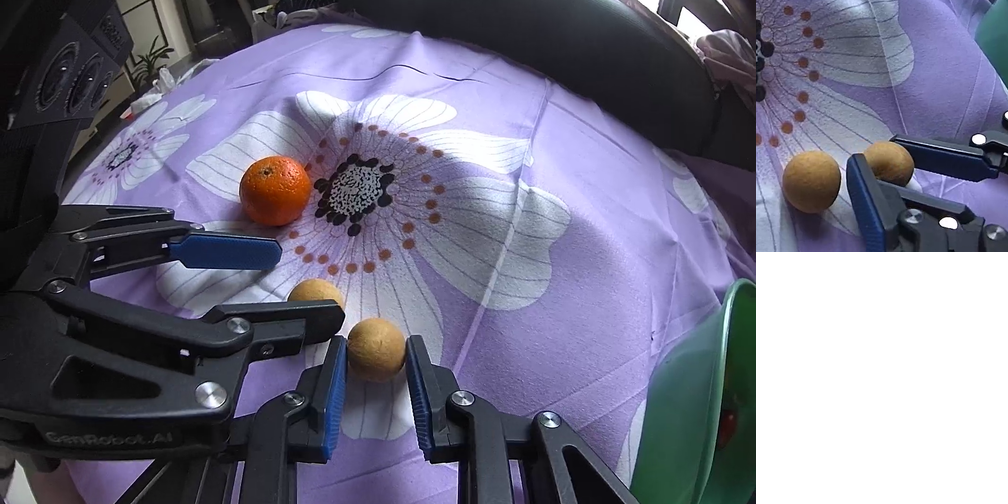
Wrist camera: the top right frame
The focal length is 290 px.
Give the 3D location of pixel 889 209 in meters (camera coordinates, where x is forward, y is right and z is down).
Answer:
(0.092, 0.003, 0.027)

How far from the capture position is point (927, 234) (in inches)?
3.13

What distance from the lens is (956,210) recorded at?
11.1 centimetres

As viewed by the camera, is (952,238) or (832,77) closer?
(952,238)

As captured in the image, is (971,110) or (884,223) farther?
(971,110)

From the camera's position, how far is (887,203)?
0.098 metres

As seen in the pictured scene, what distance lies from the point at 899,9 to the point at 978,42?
10.4 centimetres

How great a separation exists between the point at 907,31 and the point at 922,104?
5.0 centimetres

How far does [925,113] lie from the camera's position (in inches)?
7.13

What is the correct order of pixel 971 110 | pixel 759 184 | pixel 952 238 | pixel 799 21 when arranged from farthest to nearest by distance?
pixel 971 110, pixel 799 21, pixel 759 184, pixel 952 238

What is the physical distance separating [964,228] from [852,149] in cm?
7.3

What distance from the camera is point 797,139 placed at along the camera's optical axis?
136 mm

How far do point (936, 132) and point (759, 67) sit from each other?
4.48 inches

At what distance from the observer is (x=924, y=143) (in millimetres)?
144

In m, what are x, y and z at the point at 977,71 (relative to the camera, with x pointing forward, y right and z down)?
(0.201, 0.072, -0.036)

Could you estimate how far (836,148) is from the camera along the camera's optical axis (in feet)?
0.484

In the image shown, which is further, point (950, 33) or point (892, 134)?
point (950, 33)

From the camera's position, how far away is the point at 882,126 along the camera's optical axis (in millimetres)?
166

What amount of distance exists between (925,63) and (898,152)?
0.255 ft

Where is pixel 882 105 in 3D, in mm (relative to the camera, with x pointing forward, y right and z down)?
(167, 1, -12)

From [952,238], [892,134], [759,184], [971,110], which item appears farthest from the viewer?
[971,110]

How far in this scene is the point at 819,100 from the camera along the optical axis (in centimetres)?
14.7

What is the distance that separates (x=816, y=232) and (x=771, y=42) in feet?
0.318
